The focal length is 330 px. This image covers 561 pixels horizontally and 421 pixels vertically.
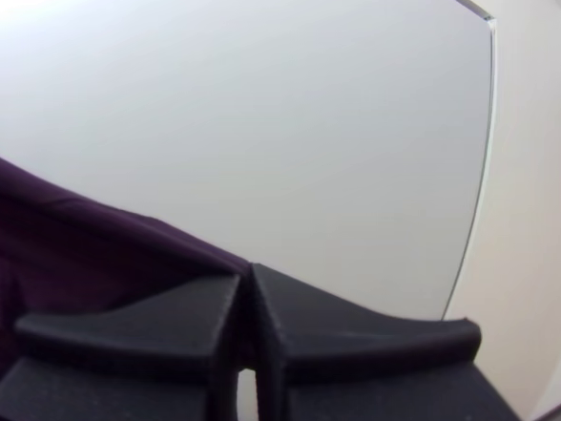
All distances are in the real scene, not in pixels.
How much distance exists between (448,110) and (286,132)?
0.391 m

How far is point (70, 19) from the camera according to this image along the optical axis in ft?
1.468

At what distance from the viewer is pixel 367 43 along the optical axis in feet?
1.954

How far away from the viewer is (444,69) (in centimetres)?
64.1

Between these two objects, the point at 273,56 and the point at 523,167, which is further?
the point at 523,167

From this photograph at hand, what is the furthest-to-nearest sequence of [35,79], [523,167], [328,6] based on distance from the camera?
[523,167] → [328,6] → [35,79]

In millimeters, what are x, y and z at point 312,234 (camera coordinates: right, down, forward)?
(60, 45, 615)

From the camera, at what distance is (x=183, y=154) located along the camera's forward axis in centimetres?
54.4

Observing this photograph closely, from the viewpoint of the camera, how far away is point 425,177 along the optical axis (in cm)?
65.4

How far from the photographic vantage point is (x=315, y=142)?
59.4 cm

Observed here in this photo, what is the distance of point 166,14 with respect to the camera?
0.499 metres

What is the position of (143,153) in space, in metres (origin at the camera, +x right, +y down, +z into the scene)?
(-0.237, -0.098, 0.529)

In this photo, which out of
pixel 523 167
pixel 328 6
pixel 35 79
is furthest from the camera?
pixel 523 167

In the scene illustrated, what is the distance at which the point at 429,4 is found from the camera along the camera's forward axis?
619 mm

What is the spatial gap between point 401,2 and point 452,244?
0.572 m

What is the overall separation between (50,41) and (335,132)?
58.3 centimetres

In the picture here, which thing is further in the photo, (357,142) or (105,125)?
(357,142)

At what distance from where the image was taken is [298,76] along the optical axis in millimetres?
571

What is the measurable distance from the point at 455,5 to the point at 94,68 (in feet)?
2.804

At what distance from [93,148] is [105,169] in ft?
0.146

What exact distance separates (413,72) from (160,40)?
521mm

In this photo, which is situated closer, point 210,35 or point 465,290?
point 210,35

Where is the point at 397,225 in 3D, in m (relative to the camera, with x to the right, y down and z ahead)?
(0.243, 0.034, 0.653)
